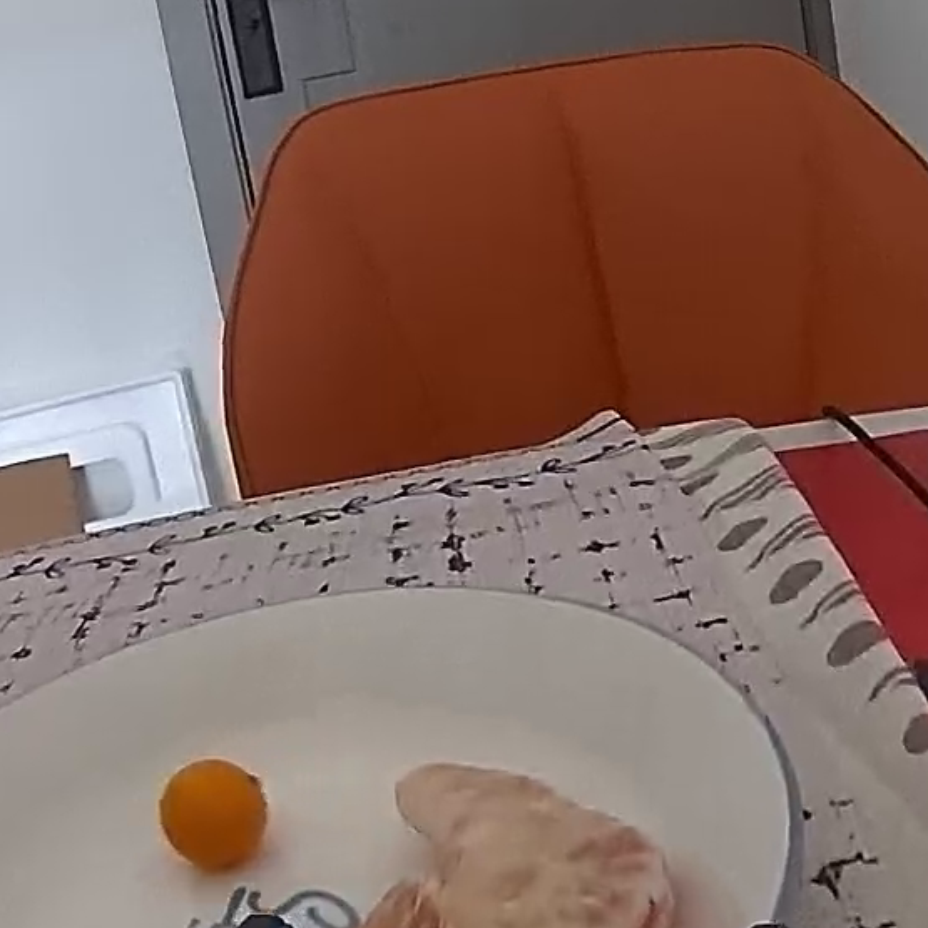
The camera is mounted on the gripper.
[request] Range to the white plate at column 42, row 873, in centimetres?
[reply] 27.6 centimetres
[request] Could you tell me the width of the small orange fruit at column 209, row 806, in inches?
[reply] 1.0 inches
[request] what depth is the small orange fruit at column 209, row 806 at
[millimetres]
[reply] 274 millimetres
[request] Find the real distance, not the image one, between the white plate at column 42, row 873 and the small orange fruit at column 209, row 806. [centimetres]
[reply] 4.6 centimetres
